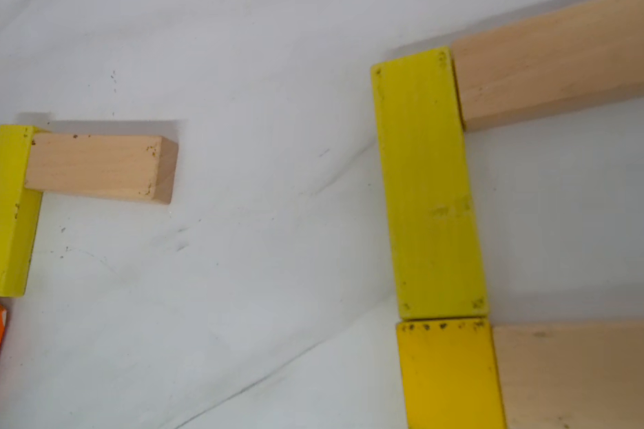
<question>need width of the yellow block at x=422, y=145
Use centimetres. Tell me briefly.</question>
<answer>Just about 2.8 cm.</answer>
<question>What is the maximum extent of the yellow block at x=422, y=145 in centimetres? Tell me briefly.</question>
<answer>I'd guess 8.8 cm.</answer>
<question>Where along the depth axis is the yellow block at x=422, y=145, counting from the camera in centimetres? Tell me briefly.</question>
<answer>Roughly 16.5 cm from the viewpoint.</answer>
